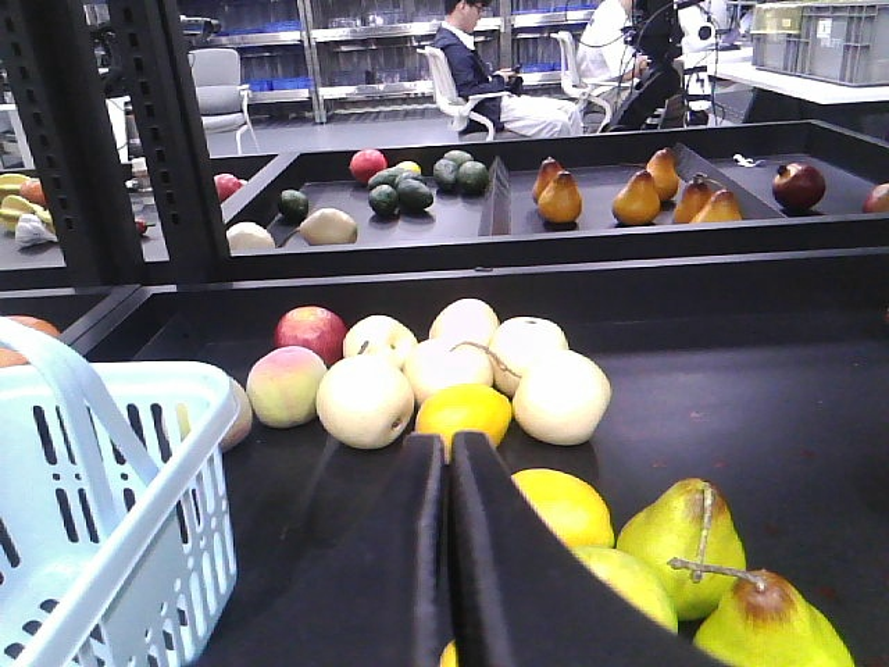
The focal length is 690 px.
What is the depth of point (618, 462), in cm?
57.3
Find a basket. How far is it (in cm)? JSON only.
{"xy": [118, 549], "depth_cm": 29.6}
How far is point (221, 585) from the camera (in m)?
0.442
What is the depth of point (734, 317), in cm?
80.7
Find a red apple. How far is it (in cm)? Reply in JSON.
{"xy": [798, 186], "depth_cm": 110.7}
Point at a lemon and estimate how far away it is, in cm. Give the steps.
Location: (454, 409)
Opposite edges: (417, 430), (510, 405)
Span in pixels = √((510 - 417)² + (430 - 405)²) = 96 px
Real span ≈ 8.2 cm
Distance = focal length · real span / span in pixels = 690 · 8.2 / 96 = 58.9 cm
